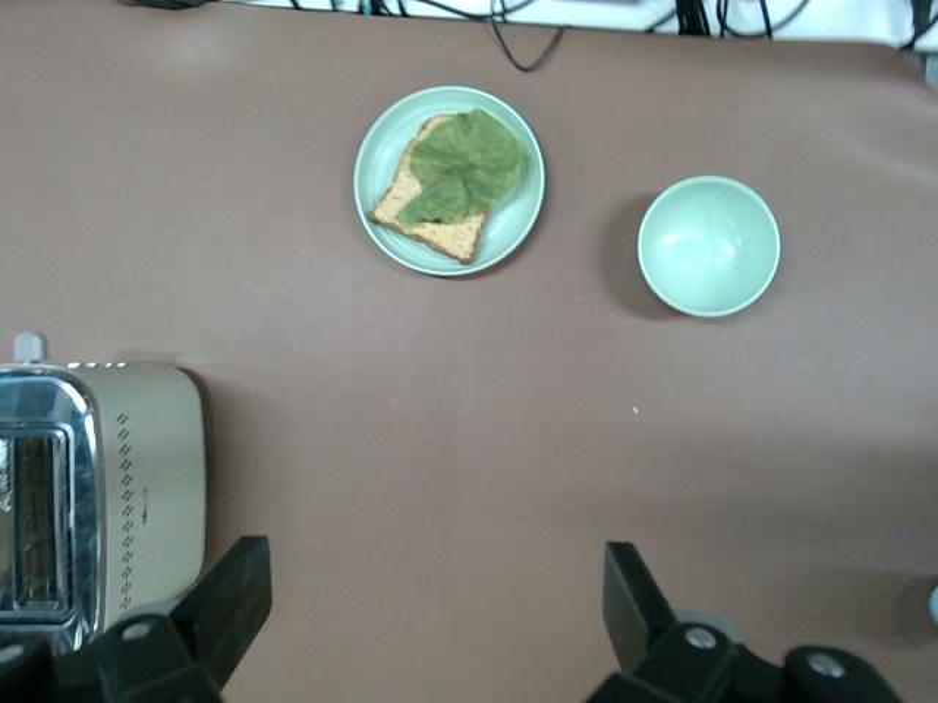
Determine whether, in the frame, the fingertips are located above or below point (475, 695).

The fingertips appear above point (475, 695) in the frame.

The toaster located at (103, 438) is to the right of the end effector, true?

no

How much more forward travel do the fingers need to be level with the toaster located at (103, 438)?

It's 29.9 centimeters.

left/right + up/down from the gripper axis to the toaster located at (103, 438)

It's 29.6 centimeters left and 3.1 centimeters down in the gripper's frame.

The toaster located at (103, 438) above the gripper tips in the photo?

Yes.

